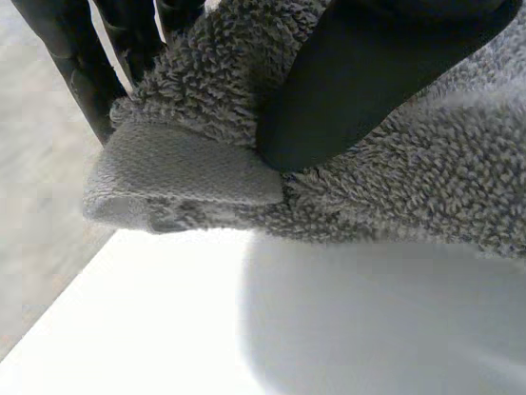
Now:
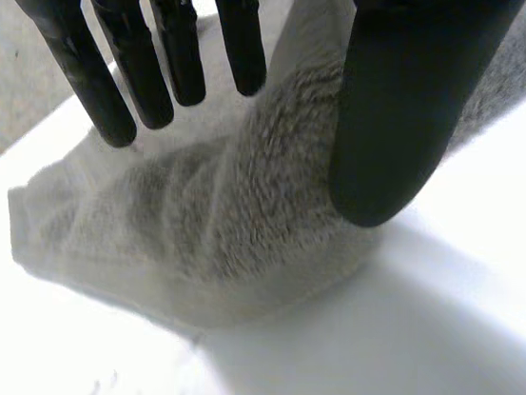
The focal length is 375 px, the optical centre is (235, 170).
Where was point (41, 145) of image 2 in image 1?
[77, 323]
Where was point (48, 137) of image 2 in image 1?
[86, 310]
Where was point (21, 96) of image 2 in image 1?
[52, 251]
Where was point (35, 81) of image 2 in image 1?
[67, 230]
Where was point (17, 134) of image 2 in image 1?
[51, 296]
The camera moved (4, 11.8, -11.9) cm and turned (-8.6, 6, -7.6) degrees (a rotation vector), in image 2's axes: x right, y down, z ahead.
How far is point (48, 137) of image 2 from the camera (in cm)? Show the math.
Match in image 1: (86, 310)
Lens distortion: small
With the camera's turn undone = (86, 310) rotated by (8.6, -6, 7.6) degrees = (32, 231)
Parallax in y = 231 - 137 = 94 px
Pixels from centre = 231 - 170 = 61 px
Depth = (focal length * move down - pixels from centre * move ahead) / parallax = (375 * 11.8 - 61 * (-11.9)) / 94 = (4425 - (-725.9)) / 94 = 5150.9 / 94 = 54.8 cm
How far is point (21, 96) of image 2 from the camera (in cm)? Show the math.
Match in image 1: (52, 251)
Lens distortion: small
With the camera's turn undone = (52, 251) rotated by (8.6, -6, 7.6) degrees = (-2, 168)
Parallax in y = 168 - 96 = 72 px
Pixels from centre = 168 - 170 = -2 px
Depth = (focal length * move down - pixels from centre * move ahead) / parallax = (375 * 11.8 - (-2) * (-11.9)) / 72 = (4425 - 23.8) / 72 = 4401.2 / 72 = 61.1 cm
